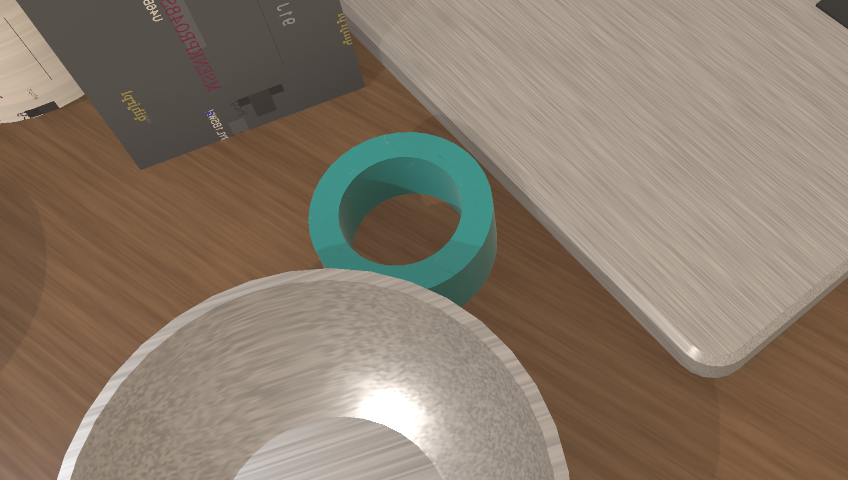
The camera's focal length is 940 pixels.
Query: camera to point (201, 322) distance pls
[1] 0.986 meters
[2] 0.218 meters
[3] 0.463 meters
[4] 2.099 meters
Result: [2]
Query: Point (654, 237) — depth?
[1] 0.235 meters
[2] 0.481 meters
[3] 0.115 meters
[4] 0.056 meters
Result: [1]
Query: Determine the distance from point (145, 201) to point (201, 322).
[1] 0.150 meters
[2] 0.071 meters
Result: [2]
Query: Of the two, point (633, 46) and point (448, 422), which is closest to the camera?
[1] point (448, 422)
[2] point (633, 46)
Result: [1]
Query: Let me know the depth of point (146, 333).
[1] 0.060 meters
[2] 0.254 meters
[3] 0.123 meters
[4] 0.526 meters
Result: [2]
